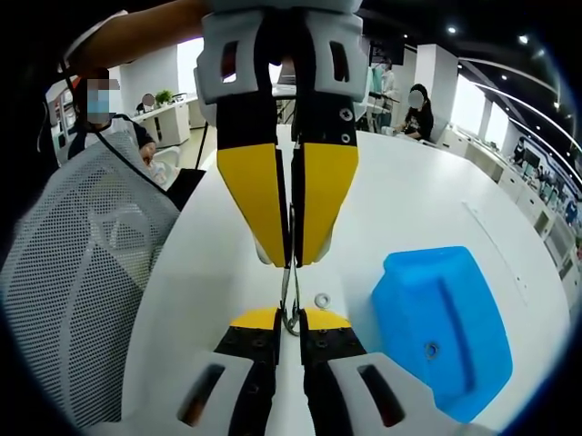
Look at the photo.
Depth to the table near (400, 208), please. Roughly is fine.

281 millimetres

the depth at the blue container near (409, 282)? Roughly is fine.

168 millimetres

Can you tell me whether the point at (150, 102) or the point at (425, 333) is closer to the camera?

the point at (425, 333)

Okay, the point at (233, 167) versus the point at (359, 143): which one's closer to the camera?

the point at (233, 167)

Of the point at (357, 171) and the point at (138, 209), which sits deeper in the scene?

the point at (357, 171)

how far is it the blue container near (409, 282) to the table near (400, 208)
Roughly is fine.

152 millimetres

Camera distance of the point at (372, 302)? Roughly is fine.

163 millimetres

